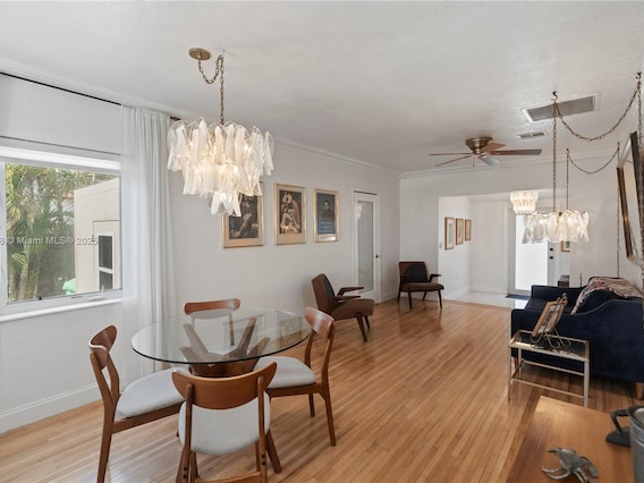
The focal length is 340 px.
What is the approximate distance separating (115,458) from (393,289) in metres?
5.86

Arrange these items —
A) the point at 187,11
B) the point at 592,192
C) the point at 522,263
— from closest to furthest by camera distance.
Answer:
the point at 187,11
the point at 592,192
the point at 522,263

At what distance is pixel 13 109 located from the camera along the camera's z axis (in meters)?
2.52

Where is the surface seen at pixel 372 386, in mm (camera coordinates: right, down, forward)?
(474, 1364, 3225)

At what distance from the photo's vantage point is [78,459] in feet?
7.14

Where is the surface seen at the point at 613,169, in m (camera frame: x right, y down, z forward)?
(4.38, -1.08, 5.20)

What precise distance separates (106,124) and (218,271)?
1.82 metres

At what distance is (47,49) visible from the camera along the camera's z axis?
2.27m

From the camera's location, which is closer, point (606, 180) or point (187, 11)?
point (187, 11)

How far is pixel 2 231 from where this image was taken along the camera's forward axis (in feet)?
8.21

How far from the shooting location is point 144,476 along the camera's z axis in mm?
2018

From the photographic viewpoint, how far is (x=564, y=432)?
137 centimetres

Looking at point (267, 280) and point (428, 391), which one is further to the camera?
point (267, 280)

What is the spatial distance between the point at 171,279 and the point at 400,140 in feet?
11.1

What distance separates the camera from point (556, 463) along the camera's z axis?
1.18m

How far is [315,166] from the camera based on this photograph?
5280mm

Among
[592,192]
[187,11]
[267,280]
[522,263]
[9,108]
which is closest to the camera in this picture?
[187,11]

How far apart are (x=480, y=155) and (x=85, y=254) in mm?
4542

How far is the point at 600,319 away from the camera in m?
3.12

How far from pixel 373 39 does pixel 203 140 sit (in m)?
1.25

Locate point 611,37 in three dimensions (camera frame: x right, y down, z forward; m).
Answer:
(1.85, -1.30, 2.22)

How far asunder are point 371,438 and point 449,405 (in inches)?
33.7
